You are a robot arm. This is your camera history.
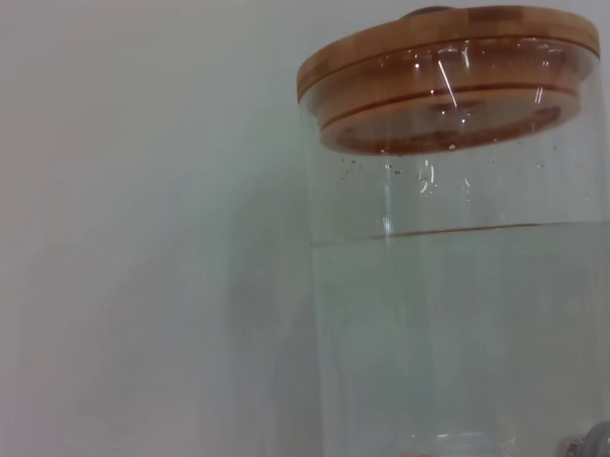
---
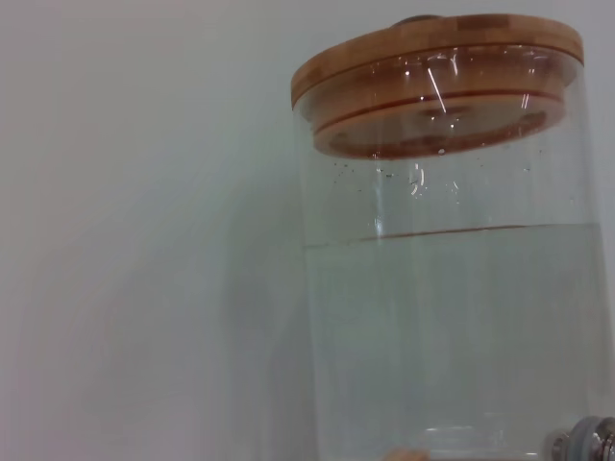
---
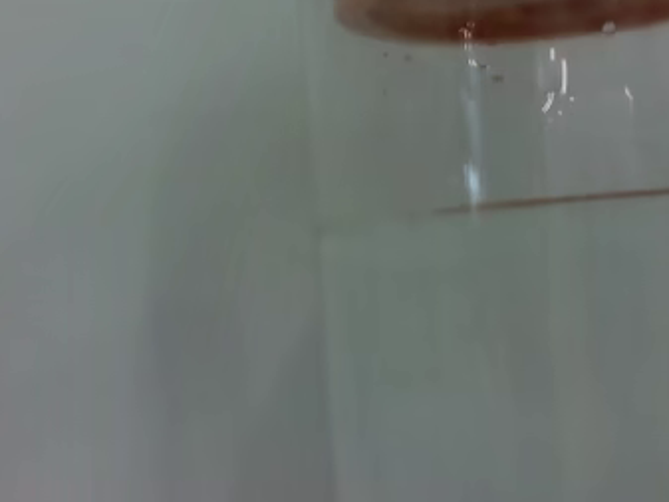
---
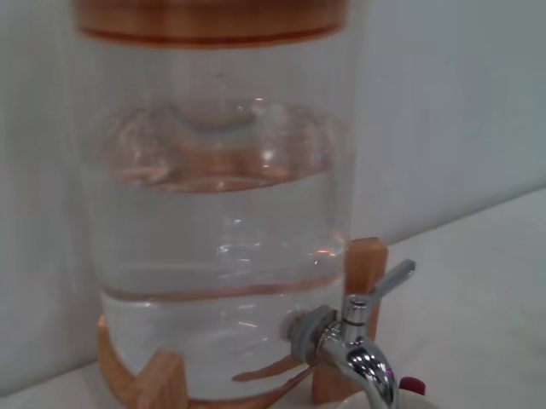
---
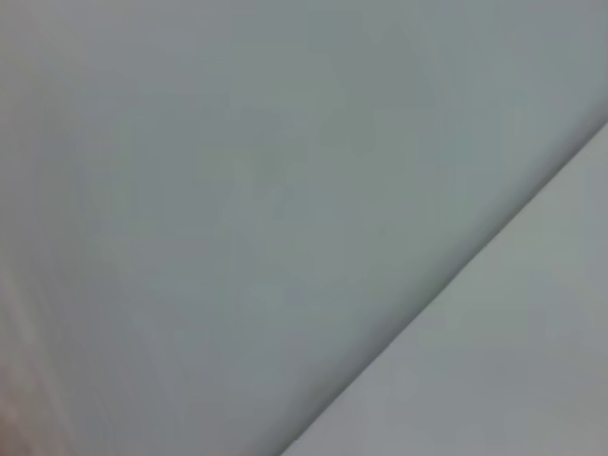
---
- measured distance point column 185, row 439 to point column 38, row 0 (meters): 0.214
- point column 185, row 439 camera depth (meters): 0.491
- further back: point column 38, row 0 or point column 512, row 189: point column 512, row 189
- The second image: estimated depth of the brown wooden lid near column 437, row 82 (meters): 0.253
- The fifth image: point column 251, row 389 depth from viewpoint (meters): 0.521
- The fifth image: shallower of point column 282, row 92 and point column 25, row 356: point column 25, row 356
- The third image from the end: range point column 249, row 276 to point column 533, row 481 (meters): 0.161
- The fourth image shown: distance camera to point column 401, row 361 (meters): 0.431
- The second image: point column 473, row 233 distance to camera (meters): 0.249
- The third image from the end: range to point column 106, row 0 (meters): 0.391
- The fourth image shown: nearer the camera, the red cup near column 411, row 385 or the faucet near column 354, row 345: faucet
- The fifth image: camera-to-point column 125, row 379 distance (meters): 0.456
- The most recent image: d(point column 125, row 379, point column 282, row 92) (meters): 0.153
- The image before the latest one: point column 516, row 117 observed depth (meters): 0.617
